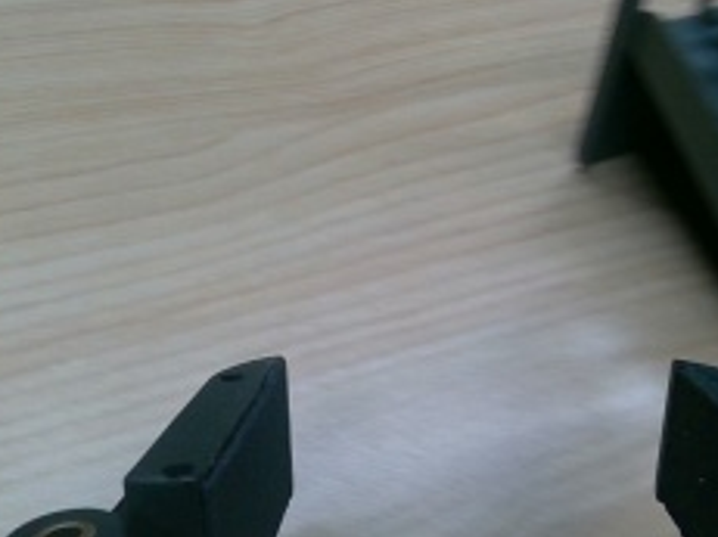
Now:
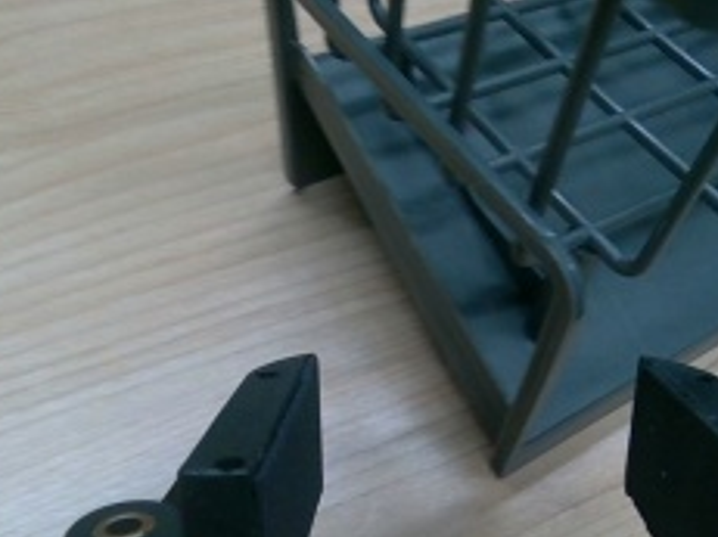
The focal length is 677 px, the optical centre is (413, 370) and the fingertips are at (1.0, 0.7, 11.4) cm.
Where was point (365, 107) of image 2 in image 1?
out of view
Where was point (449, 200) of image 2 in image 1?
out of view
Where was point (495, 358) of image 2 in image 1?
out of view
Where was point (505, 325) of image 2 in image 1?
out of view
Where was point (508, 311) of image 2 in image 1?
out of view
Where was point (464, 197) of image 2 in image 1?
out of view
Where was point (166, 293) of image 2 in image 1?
[468, 262]
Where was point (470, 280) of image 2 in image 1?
out of view
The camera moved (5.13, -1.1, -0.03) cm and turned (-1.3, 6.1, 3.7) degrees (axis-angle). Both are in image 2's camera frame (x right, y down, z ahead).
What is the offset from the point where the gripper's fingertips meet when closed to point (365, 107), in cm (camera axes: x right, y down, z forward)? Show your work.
Match in image 1: out of view, so can't triangulate
Depth ≈ 13.8 cm
Right of the camera = (x − centre x) × depth ÷ focal length = (365 − 413) × 13.8 ÷ 677 = -1.0 cm
Down from the camera = (y − centre y) × depth ÷ focal length = (107 − 370) × 13.8 ÷ 677 = -5.4 cm
Offset = (right, down, depth) − fingertips = (-1.0, -5.4, 13.8) − (1.0, 0.7, 11.4) = (-2.0, -6.1, 2.4) cm
Between the fingers? no
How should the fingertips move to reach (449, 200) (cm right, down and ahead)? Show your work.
Match in image 1: out of view, so can't triangulate
Depth ≈ 13.6 cm
Right of the camera = (x − centre x) × depth ÷ focal length = (449 − 413) × 13.6 ÷ 677 = 0.7 cm
Down from the camera = (y − centre y) × depth ÷ focal length = (200 − 370) × 13.6 ÷ 677 = -3.4 cm
Offset = (right, down, depth) − fingertips = (0.7, -3.4, 13.6) − (1.0, 0.7, 11.4) = (-0.3, -4.1, 2.2) cm
Between the fingers? no
